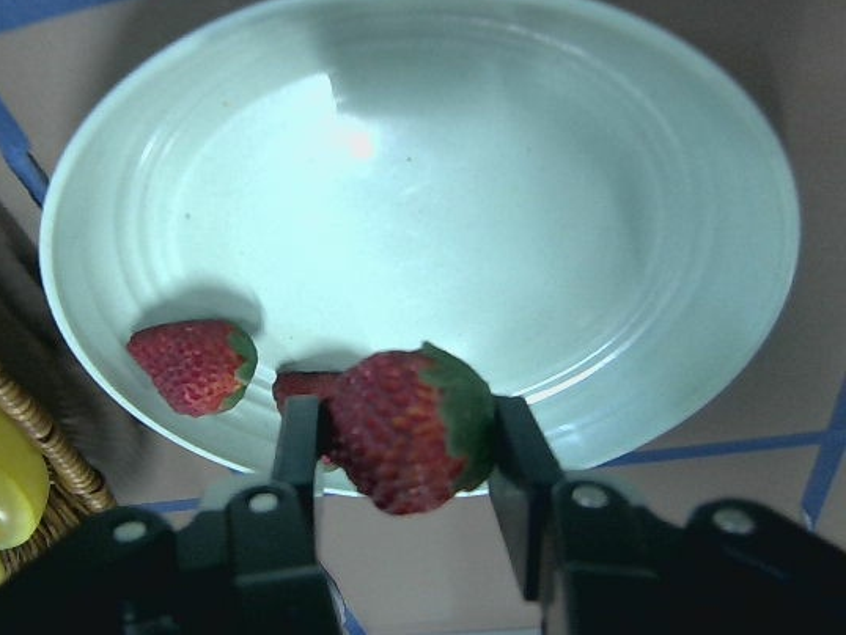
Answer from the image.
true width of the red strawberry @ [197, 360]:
3.2 cm
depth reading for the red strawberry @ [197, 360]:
21.7 cm
